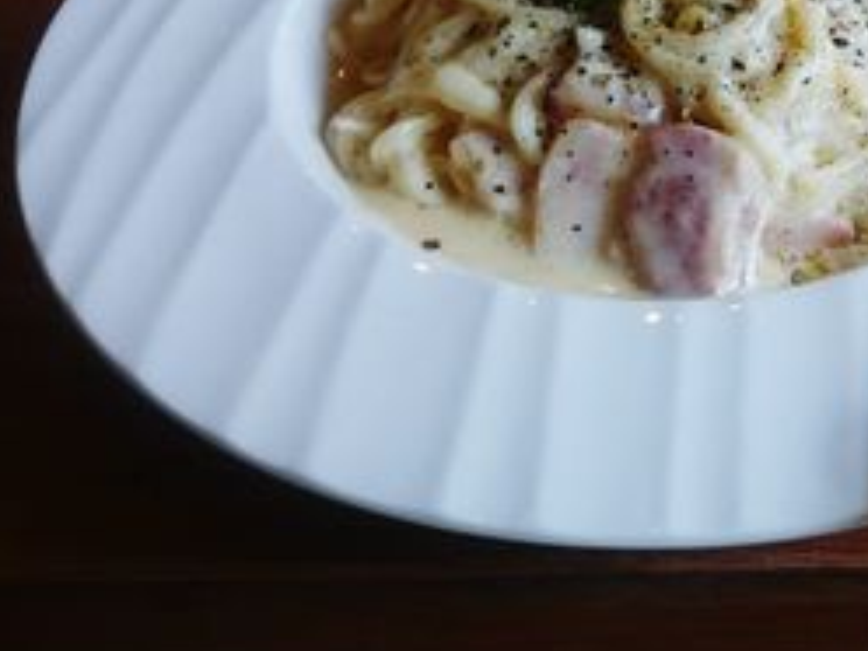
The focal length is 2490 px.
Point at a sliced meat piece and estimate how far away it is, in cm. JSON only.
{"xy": [694, 211], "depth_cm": 52.9}
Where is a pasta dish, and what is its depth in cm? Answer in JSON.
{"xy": [649, 85], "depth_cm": 56.0}
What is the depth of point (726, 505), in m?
0.46
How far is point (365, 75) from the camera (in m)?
0.60
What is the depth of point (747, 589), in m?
0.49
